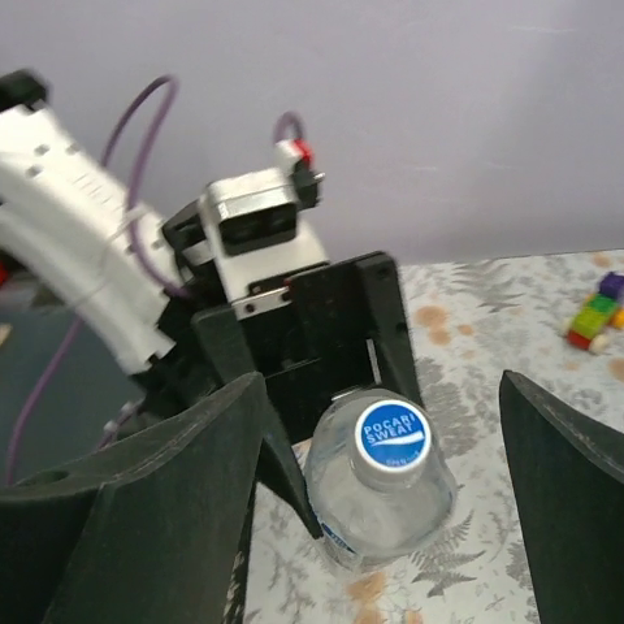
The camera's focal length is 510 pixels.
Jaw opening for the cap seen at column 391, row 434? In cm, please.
2.8 cm.
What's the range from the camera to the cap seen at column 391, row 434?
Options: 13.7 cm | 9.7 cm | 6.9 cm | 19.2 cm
19.2 cm
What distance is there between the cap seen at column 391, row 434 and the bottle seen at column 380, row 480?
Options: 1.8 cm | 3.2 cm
1.8 cm
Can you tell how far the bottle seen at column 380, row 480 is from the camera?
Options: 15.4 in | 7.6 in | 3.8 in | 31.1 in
7.6 in
